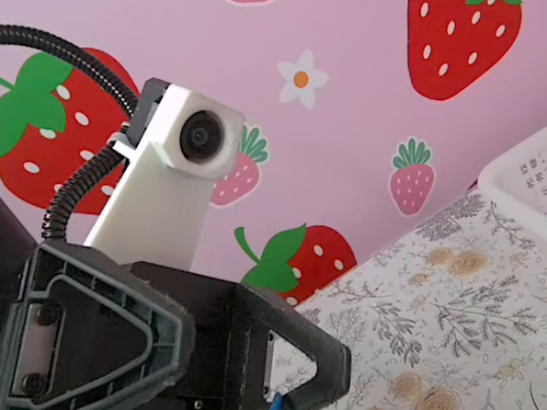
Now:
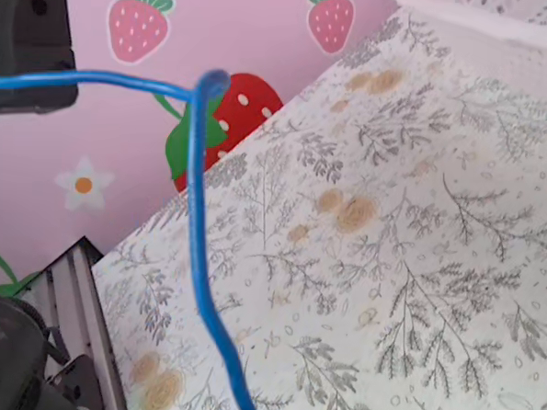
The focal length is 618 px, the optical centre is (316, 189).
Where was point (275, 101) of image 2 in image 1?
[350, 258]
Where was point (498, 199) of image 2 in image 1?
out of view
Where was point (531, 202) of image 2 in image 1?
out of view
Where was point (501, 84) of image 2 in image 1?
out of view
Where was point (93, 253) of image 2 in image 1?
hidden
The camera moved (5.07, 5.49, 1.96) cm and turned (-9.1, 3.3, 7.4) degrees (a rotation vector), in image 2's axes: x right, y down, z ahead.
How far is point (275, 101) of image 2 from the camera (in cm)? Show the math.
Match in image 1: (350, 258)
Lens distortion: small, but non-square pixels can throw off triangulation
Depth ≈ 78.8 cm
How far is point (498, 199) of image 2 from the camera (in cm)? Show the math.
Match in image 1: out of view, so can't triangulate
Depth ≈ 43.9 cm
